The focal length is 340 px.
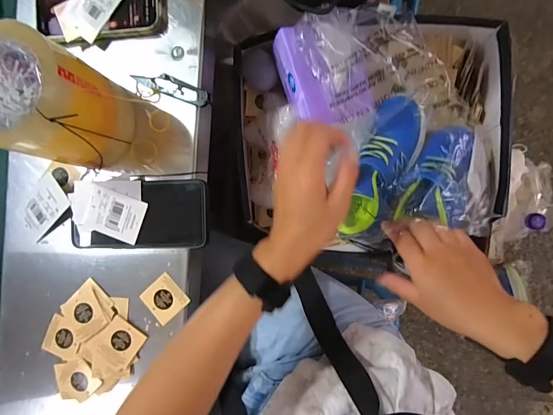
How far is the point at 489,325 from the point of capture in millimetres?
288

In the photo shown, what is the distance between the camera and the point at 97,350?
382 millimetres

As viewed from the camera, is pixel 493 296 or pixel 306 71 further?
pixel 306 71

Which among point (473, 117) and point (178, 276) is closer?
point (178, 276)

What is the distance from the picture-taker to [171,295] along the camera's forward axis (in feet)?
1.252

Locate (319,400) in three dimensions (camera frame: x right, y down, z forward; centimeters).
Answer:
(4.5, 20.2, 34.5)

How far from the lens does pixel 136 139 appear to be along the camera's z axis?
393 mm

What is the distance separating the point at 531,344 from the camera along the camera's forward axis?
0.269 metres

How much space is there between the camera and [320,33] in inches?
16.47

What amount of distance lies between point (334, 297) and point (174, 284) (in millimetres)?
215

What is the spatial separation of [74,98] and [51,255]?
7.92 inches

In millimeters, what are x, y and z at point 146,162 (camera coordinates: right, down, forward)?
(-149, -52, 394)

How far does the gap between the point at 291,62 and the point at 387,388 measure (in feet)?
1.319

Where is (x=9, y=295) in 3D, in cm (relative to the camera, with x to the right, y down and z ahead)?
(-32.6, 10.8, 41.5)

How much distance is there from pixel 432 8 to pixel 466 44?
2.268ft

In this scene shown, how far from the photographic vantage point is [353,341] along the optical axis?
404mm

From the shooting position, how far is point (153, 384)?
10.32 inches

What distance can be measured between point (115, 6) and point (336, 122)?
28.4cm

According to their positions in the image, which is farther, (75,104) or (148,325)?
(148,325)

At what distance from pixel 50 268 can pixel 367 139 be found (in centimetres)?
42.3

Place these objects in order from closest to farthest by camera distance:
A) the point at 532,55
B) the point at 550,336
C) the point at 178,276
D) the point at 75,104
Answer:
the point at 550,336 < the point at 75,104 < the point at 178,276 < the point at 532,55

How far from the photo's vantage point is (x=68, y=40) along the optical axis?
40.2cm

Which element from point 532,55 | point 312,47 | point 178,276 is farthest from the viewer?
point 532,55
